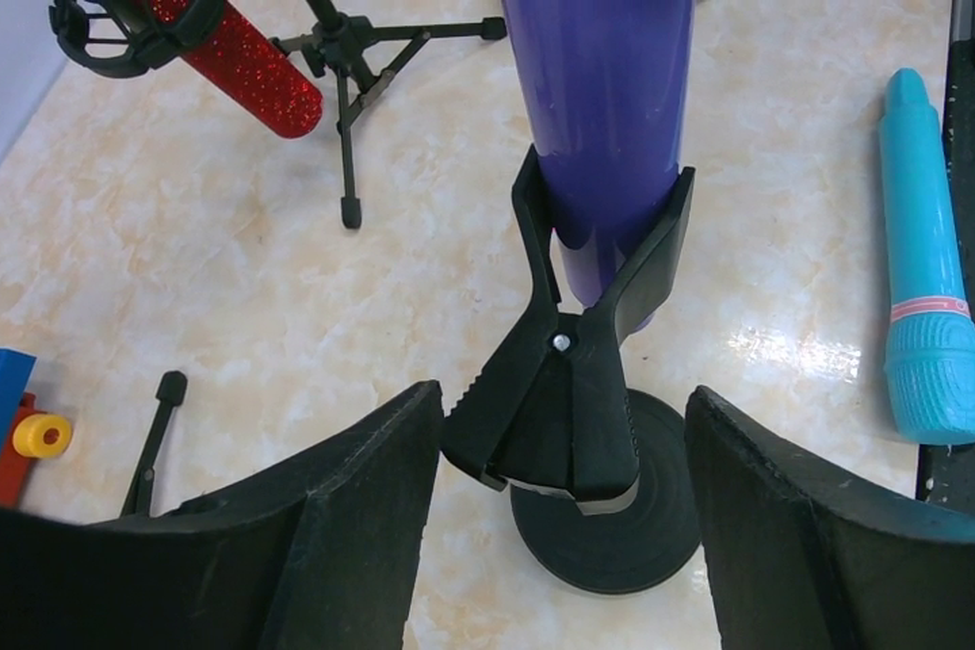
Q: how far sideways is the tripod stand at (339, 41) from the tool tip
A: My estimate is 14.4 centimetres to the left.
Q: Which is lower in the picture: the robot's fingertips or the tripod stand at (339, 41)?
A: In the picture, the robot's fingertips appear lower than the tripod stand at (339, 41).
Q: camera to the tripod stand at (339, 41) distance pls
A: That's 38.1 centimetres.
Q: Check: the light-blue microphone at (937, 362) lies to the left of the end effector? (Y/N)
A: N.
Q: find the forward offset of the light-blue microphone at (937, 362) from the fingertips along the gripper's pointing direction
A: Roughly 9.0 centimetres.
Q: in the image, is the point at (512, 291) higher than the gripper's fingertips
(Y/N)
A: Y.
